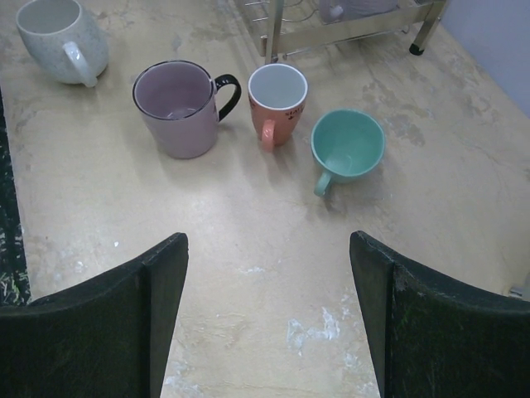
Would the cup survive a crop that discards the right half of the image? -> Yes
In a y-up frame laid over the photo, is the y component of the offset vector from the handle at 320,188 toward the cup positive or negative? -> Positive
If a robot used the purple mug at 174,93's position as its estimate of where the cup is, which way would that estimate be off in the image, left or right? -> Right
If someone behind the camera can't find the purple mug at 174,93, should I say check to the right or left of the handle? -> Left
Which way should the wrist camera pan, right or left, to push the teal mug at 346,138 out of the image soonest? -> Left
